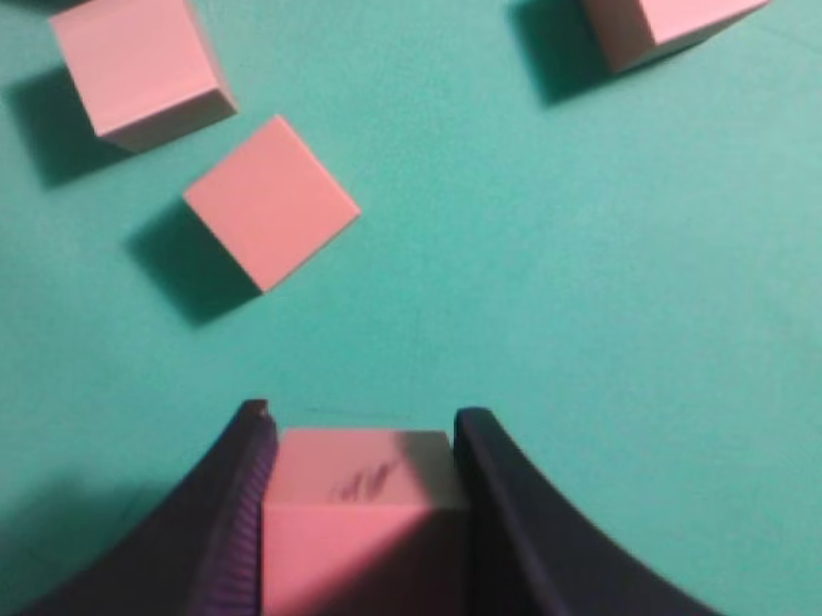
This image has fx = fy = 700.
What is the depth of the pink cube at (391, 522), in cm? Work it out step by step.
True span ≈ 2.8 cm
Edges: (263, 522), (467, 522)
Span in pixels = 467 - 263 = 204 px
Depth = focal length · true span / span in pixels = 700 · 2.8 / 204 = 9.6 cm
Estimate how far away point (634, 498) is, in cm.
8.8
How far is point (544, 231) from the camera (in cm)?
19.4
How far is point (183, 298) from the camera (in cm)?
19.1
